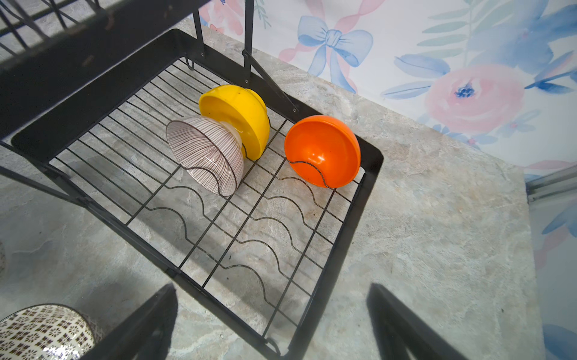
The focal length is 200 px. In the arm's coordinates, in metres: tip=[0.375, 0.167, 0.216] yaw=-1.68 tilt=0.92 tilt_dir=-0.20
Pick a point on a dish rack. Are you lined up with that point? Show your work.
Dish rack: pixel (253, 249)
Spot straight below the gripper: (252, 288)
Gap right in the image ≈ -0.001 m
Gap up in the image ≈ 0.047 m
Image right, in the arm's axes = (cos(yaw), sin(yaw)) = (cos(-1.68), sin(-1.68)) = (-0.109, -0.994)
Image up, in the arm's axes = (-sin(yaw), cos(yaw)) = (0.994, -0.109)
Move = gap right × image right + gap up × image up = -0.001 × (-0.109, -0.994) + 0.047 × (0.994, -0.109) = (0.047, -0.004) m
Target = tip + move = (0.375, 0.167) + (0.047, -0.004) = (0.422, 0.163) m
Distance to move = √(0.047² + (-0.004)²) = 0.047 m
Lined up (within 0.02 m)? 0.047 ≥ 0.02, so no
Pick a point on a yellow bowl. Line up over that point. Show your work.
Yellow bowl: pixel (233, 104)
Spot straight below the gripper: (252, 288)
Gap right in the image ≈ -0.036 m
Gap up in the image ≈ 0.189 m
Image right, in the arm's axes = (cos(yaw), sin(yaw)) = (cos(-1.68), sin(-1.68)) = (-0.109, -0.994)
Image up, in the arm's axes = (-sin(yaw), cos(yaw)) = (0.994, -0.109)
Move = gap right × image right + gap up × image up = -0.036 × (-0.109, -0.994) + 0.189 × (0.994, -0.109) = (0.192, 0.015) m
Target = tip + move = (0.375, 0.167) + (0.192, 0.015) = (0.567, 0.182) m
Distance to move = √(0.192² + 0.015²) = 0.193 m
Lined up already (within 0.02 m)? 0.193 ≥ 0.02, so no
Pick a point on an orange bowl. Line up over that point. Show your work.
Orange bowl: pixel (321, 143)
Spot straight below the gripper: (252, 288)
Gap right in the image ≈ 0.089 m
Gap up in the image ≈ 0.178 m
Image right, in the arm's axes = (cos(yaw), sin(yaw)) = (cos(-1.68), sin(-1.68)) = (-0.109, -0.994)
Image up, in the arm's axes = (-sin(yaw), cos(yaw)) = (0.994, -0.109)
Move = gap right × image right + gap up × image up = 0.089 × (-0.109, -0.994) + 0.178 × (0.994, -0.109) = (0.167, -0.108) m
Target = tip + move = (0.375, 0.167) + (0.167, -0.108) = (0.542, 0.059) m
Distance to move = √(0.167² + (-0.108)²) = 0.199 m
Lined up already (within 0.02 m)? 0.199 ≥ 0.02, so no
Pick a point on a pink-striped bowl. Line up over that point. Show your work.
Pink-striped bowl: pixel (211, 170)
Spot straight below the gripper: (252, 288)
Gap right in the image ≈ -0.070 m
Gap up in the image ≈ 0.152 m
Image right, in the arm's axes = (cos(yaw), sin(yaw)) = (cos(-1.68), sin(-1.68)) = (-0.109, -0.994)
Image up, in the arm's axes = (-sin(yaw), cos(yaw)) = (0.994, -0.109)
Move = gap right × image right + gap up × image up = -0.070 × (-0.109, -0.994) + 0.152 × (0.994, -0.109) = (0.159, 0.053) m
Target = tip + move = (0.375, 0.167) + (0.159, 0.053) = (0.534, 0.220) m
Distance to move = √(0.159² + 0.053²) = 0.168 m
Lined up already (within 0.02 m)? 0.168 ≥ 0.02, so no
